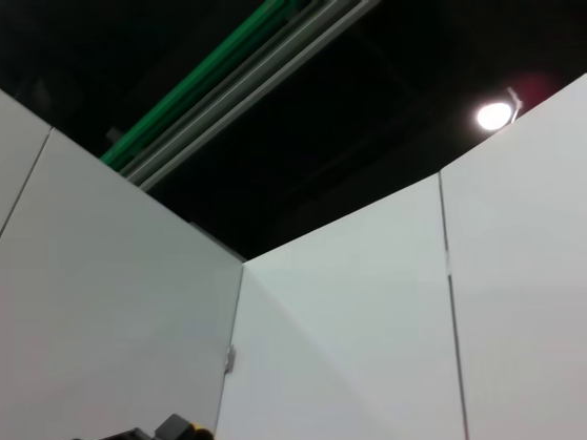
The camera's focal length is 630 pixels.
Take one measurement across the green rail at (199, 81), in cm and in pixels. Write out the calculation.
Physical span ≈ 9.1 cm
Edge pixels: (191, 72), (208, 91)
Apparent span = √((208 - 191)² + (91 - 72)²) = 25 px
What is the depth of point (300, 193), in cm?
297.1
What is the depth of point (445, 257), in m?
0.831
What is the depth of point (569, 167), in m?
0.775
